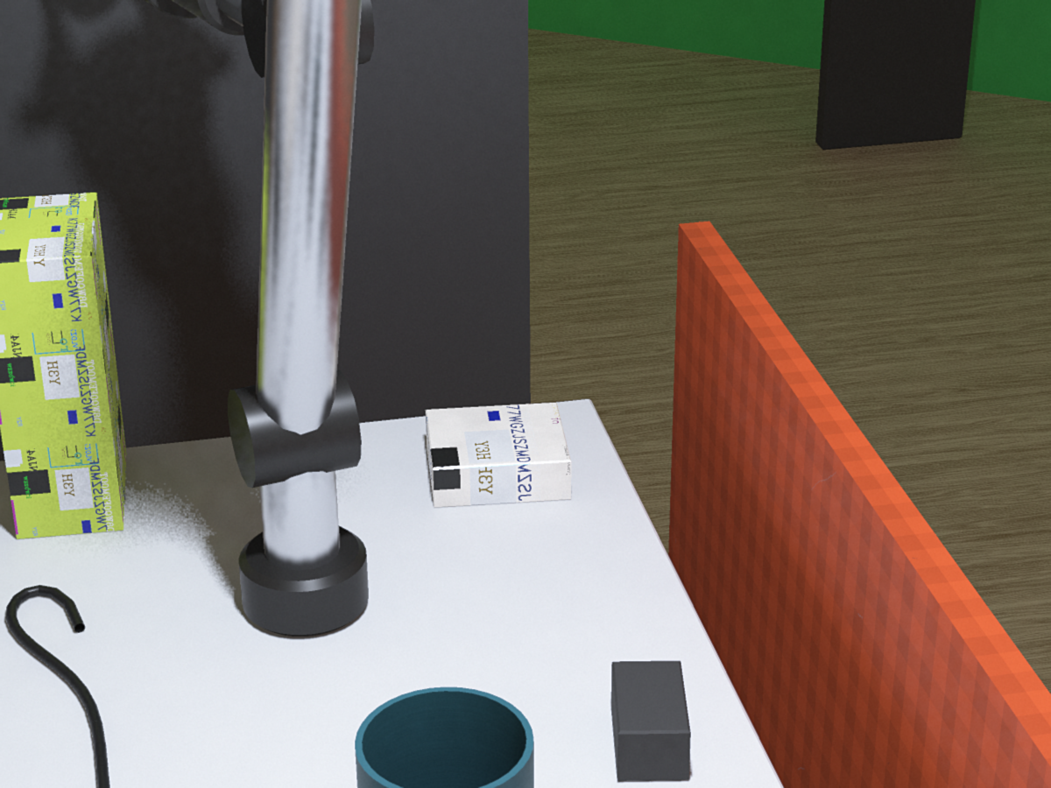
**Question:** I'd like to know how much farther the box at (59, 369) is than the block at (650, 721) from where the camera is. Roughly is fine.
**Answer:** 154 millimetres

**Question:** What is the depth value of the point at (339, 268)? Roughly is fine.
**Answer:** 966 millimetres

**Question:** Give me the depth of the point at (268, 547). Roughly is fine.
**Answer:** 1076 millimetres

